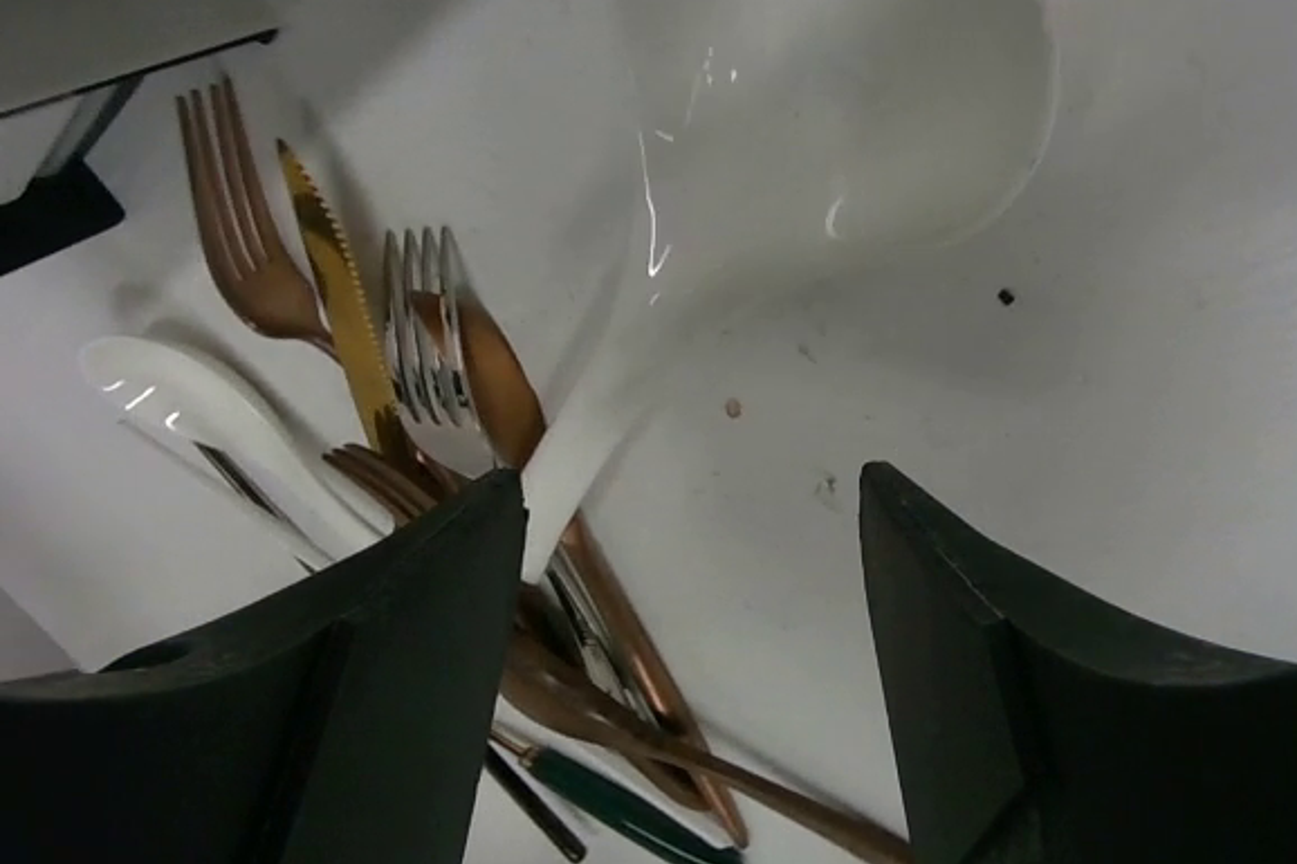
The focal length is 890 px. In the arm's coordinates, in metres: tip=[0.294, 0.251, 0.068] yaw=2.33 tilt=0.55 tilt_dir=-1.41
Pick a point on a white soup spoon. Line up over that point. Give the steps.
White soup spoon: pixel (831, 48)
Spot straight below the gripper: (787, 363)
Error right in the picture ~ 0.007 m
Error up in the picture ~ 0.062 m
Picture right, in the arm's axes = (cos(yaw), sin(yaw)) = (cos(2.33), sin(2.33)) = (-0.688, 0.725)
Picture up, in the arm's axes = (-sin(yaw), cos(yaw)) = (-0.725, -0.688)
Move = error right * picture right + error up * picture up = 0.007 * (-0.688, 0.725) + 0.062 * (-0.725, -0.688) = (-0.050, -0.038) m
Target = tip + move = (0.294, 0.251) + (-0.050, -0.038) = (0.244, 0.213) m
Length of the move = sqrt((-0.050)**2 + (-0.038)**2) = 0.063 m
Already lined up (within 0.02 m)? 0.063 >= 0.02, so no
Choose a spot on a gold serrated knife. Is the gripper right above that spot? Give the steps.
Gold serrated knife: pixel (339, 304)
Spot straight below the gripper: (787, 363)
Error right in the picture ~ -0.108 m
Error up in the picture ~ -0.004 m
Picture right, in the arm's axes = (cos(yaw), sin(yaw)) = (cos(2.33), sin(2.33)) = (-0.688, 0.725)
Picture up, in the arm's axes = (-sin(yaw), cos(yaw)) = (-0.725, -0.688)
Move = error right * picture right + error up * picture up = -0.108 * (-0.688, 0.725) + (-0.004) * (-0.725, -0.688) = (0.077, -0.076) m
Target = tip + move = (0.294, 0.251) + (0.077, -0.076) = (0.371, 0.175) m
Length of the move = sqrt(0.077**2 + (-0.076)**2) = 0.108 m
Lined up (within 0.02 m)? 0.108 >= 0.02, so no
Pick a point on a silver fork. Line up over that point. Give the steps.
Silver fork: pixel (429, 304)
Spot straight below the gripper: (787, 363)
Error right in the picture ~ -0.084 m
Error up in the picture ~ -0.001 m
Picture right, in the arm's axes = (cos(yaw), sin(yaw)) = (cos(2.33), sin(2.33)) = (-0.688, 0.725)
Picture up, in the arm's axes = (-sin(yaw), cos(yaw)) = (-0.725, -0.688)
Move = error right * picture right + error up * picture up = -0.084 * (-0.688, 0.725) + (-0.001) * (-0.725, -0.688) = (0.059, -0.060) m
Target = tip + move = (0.294, 0.251) + (0.059, -0.060) = (0.353, 0.191) m
Length of the move = sqrt(0.059**2 + (-0.060)**2) = 0.084 m
Already lined up (within 0.02 m)? 0.084 >= 0.02, so no
